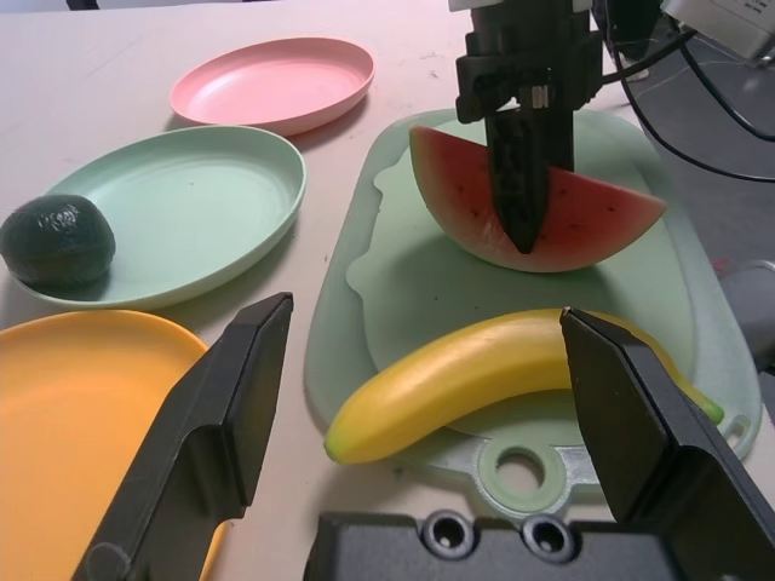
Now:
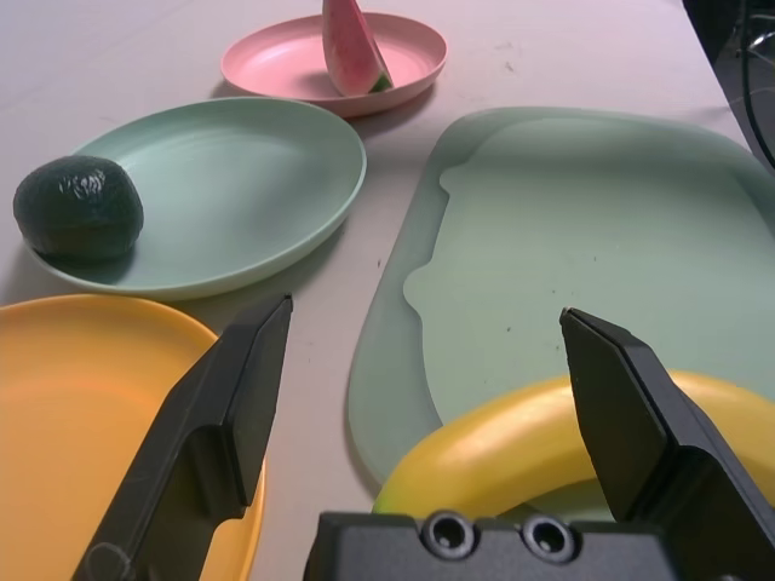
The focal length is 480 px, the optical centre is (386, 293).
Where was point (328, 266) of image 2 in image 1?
[282, 266]
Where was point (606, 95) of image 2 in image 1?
hidden
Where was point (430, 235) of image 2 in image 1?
[368, 229]
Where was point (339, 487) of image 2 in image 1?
[303, 438]
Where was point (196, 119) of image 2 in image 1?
[153, 151]
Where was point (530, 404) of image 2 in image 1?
[442, 347]
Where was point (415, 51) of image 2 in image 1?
[348, 69]
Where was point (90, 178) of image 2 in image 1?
[64, 213]
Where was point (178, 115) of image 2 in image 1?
[136, 150]
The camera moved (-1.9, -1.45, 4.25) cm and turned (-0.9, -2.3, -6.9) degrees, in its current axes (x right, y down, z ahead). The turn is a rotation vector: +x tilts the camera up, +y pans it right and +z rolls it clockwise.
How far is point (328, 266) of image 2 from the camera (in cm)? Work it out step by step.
Match in image 1: (282, 266)
Lens distortion: small
Without the rotation = (282, 266) rotated by (0.9, 2.3, 6.9) degrees = (306, 248)
Disparity in x = 306 − 328 = -22 px
Pixels from centre = 306 − 386 = -80 px
Depth = (focal length × move right − pixels from centre × move ahead) ÷ disparity = (480 × (-1.9) − (-80) × 4.25) ÷ (-22) = (-912 − (-340)) ÷ (-22) = -572 ÷ (-22) = 26.0 cm
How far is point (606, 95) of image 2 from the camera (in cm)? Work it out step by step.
Match in image 1: hidden, so can't triangulate
Estimated depth ≈ 38.7 cm
